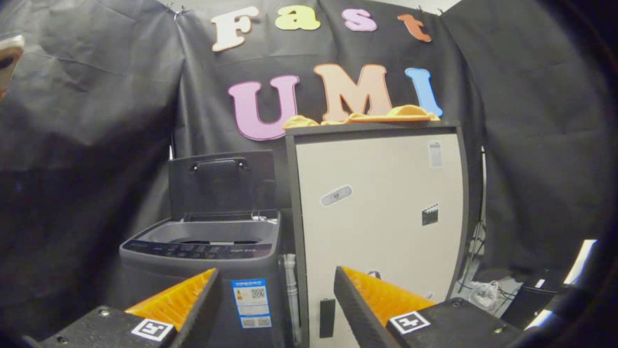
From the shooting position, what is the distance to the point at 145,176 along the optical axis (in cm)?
65.8

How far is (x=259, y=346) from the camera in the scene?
358mm

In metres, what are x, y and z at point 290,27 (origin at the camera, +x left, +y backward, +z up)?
(0.059, -0.884, 0.797)

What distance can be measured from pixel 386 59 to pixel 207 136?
2.955 ft

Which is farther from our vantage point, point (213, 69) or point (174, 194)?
point (213, 69)

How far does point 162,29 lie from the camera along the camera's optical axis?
2.217 feet

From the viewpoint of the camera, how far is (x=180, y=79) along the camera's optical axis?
808 millimetres

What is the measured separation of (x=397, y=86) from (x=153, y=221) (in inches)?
45.70

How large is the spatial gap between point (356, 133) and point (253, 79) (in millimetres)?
701

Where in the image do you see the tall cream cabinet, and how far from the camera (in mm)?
(380, 222), 388 mm

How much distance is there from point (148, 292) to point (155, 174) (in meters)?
0.53

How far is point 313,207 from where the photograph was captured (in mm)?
379

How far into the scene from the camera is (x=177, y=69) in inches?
30.91

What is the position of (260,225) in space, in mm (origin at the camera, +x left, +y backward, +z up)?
(136, -632, -168)

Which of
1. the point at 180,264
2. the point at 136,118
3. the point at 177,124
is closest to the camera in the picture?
the point at 180,264

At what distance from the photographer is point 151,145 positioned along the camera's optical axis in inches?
26.87

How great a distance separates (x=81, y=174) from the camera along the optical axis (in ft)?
1.24

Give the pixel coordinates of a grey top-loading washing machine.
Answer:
(207, 264)

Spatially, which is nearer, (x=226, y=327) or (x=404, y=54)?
(x=226, y=327)
